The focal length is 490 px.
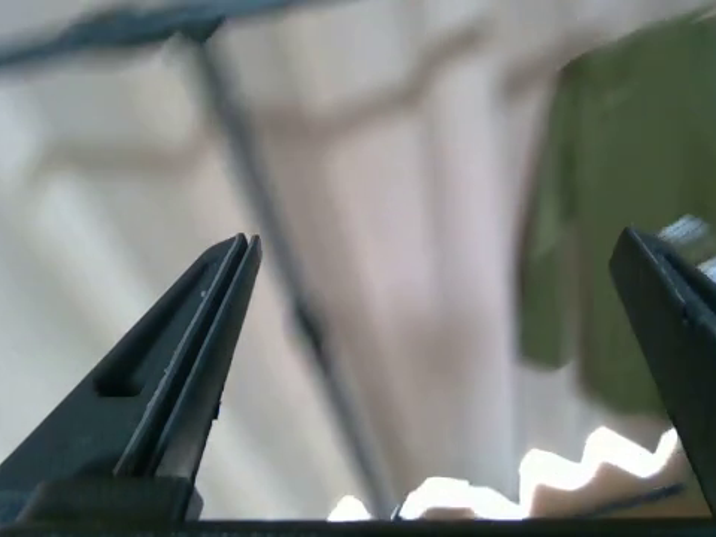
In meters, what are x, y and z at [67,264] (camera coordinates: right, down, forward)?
(-0.360, -0.005, 0.637)

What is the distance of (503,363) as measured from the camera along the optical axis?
2.437 feet

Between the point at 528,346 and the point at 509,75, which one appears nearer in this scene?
the point at 509,75

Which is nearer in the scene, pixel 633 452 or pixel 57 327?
pixel 57 327

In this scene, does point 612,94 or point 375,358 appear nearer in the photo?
point 612,94

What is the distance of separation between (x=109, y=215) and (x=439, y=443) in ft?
2.567

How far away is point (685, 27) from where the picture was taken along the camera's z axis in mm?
391

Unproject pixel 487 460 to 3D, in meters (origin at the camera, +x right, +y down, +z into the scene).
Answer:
(0.258, 0.382, 0.954)

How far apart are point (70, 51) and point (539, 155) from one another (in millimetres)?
471

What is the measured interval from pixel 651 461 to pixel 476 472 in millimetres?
420

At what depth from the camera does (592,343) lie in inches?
27.21

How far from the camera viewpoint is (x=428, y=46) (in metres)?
0.454

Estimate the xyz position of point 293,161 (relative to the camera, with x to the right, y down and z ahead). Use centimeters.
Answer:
(-7.6, -12.8, 58.8)

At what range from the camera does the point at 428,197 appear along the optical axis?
23.97 inches

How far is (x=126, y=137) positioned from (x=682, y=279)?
1.804 ft

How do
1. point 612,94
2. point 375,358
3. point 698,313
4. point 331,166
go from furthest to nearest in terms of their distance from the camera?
1. point 375,358
2. point 331,166
3. point 612,94
4. point 698,313

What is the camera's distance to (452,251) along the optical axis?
620 millimetres

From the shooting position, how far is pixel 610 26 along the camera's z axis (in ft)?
1.658

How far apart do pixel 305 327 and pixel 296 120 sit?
0.243 metres

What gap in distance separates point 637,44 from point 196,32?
37.9cm

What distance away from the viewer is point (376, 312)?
0.804m

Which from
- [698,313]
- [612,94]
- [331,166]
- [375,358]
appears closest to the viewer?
[698,313]

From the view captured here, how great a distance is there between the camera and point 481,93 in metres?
0.479
